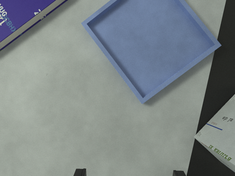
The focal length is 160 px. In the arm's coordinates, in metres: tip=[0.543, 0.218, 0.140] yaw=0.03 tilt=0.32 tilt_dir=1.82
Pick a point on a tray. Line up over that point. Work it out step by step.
Tray: at (150, 41)
Spot straight below the gripper: (129, 144)
Gap right in the picture ≈ 0.022 m
Gap up in the picture ≈ 0.120 m
Picture right, in the arm's axes = (cos(yaw), sin(yaw)) = (cos(0.03), sin(0.03)) = (1.000, 0.030)
Picture up, in the arm's axes = (-sin(yaw), cos(yaw)) = (-0.030, 1.000)
Move = gap right · picture right + gap up · picture up = 0.022 · (1.000, 0.030) + 0.120 · (-0.030, 1.000) = (0.018, 0.121) m
Target = tip + move = (0.543, 0.218) + (0.018, 0.121) = (0.561, 0.339) m
Distance to move = √(0.018² + 0.121²) = 0.122 m
Lined up before the move (within 0.02 m)? 0.122 ≥ 0.02, so no
